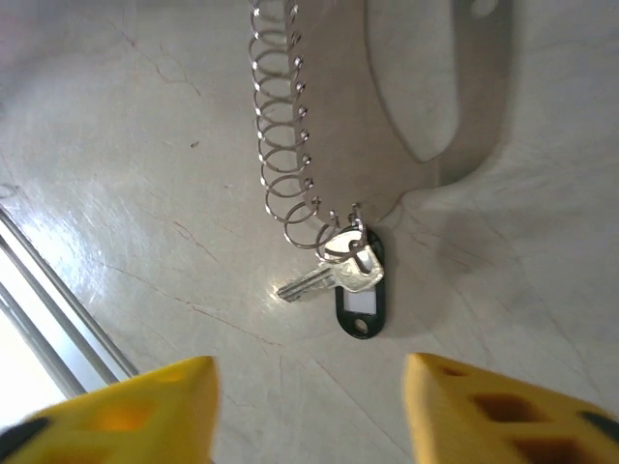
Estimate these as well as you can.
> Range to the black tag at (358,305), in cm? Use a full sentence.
The estimated depth of the black tag at (358,305) from the camera is 16.3 cm.
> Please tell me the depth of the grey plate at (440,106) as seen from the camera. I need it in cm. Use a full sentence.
From where the picture was taken, the grey plate at (440,106) is about 14.2 cm away.
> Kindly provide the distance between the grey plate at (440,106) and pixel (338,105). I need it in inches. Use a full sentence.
Measured point to point, the grey plate at (440,106) and pixel (338,105) are 1.6 in apart.
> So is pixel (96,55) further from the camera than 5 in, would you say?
yes
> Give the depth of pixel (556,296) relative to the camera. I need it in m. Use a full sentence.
In camera coordinates, pixel (556,296) has a depth of 0.133 m.
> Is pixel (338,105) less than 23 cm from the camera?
yes
